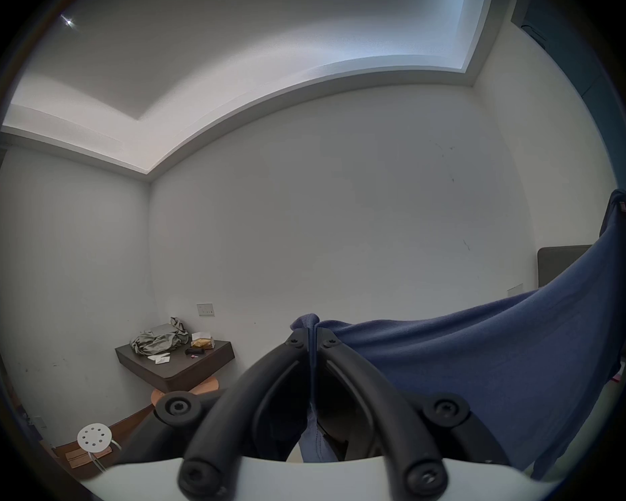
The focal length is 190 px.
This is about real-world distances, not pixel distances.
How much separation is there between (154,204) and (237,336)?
5.234ft

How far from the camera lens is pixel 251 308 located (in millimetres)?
1202

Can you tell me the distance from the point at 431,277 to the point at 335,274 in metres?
0.56

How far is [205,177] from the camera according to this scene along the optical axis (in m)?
1.32

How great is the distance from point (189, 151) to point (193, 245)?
873 mm

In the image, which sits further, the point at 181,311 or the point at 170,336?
the point at 181,311

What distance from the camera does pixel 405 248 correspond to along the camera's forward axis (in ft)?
3.24

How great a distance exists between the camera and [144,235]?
142.9cm

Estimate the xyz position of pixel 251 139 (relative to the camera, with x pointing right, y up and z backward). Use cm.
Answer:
(-46.0, 83.1, -122.9)

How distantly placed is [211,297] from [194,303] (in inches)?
9.07

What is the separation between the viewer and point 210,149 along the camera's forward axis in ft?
4.35

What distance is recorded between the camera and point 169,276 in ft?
4.67

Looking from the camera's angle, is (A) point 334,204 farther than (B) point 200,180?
No

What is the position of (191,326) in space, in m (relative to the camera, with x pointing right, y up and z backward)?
(-1.062, -0.664, -1.360)

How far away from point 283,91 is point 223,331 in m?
1.81

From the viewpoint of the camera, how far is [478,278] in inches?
34.07

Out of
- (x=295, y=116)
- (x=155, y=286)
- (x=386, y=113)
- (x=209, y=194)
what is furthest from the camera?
(x=155, y=286)

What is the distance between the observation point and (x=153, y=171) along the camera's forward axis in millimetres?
1403

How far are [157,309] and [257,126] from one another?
76.28 inches

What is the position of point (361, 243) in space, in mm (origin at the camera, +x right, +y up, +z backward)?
(273, 37, -1044)

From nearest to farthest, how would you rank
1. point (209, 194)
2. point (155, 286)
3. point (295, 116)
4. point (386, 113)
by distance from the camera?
1. point (386, 113)
2. point (295, 116)
3. point (209, 194)
4. point (155, 286)

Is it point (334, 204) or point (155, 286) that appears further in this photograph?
point (155, 286)

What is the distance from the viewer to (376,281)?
3.347 ft
